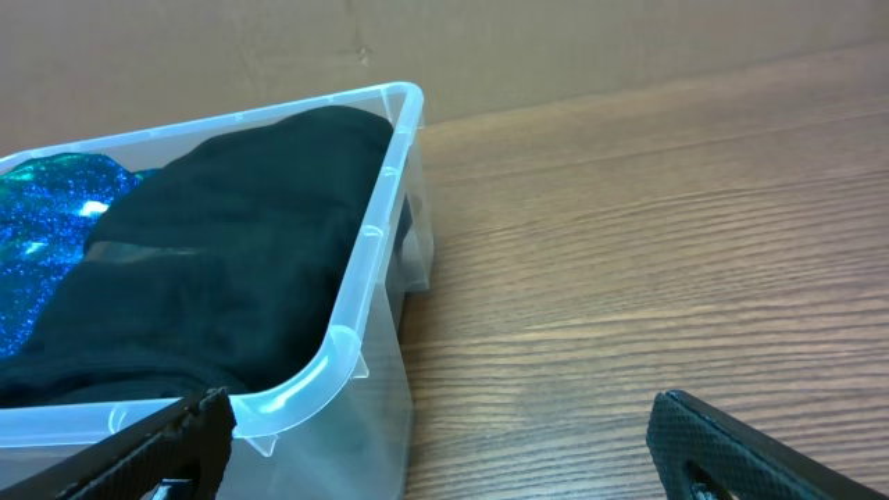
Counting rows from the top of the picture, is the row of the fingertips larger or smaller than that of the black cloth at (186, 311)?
Larger.
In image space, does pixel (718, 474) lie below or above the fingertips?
Below.
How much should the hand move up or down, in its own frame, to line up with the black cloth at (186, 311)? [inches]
Down 1.4 in.
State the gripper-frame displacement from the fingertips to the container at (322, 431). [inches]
Left 1.7 in, down 2.4 in, forward 2.0 in.
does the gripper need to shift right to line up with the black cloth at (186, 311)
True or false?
False.
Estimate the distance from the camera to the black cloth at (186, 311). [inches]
Approximately 7.7 in.
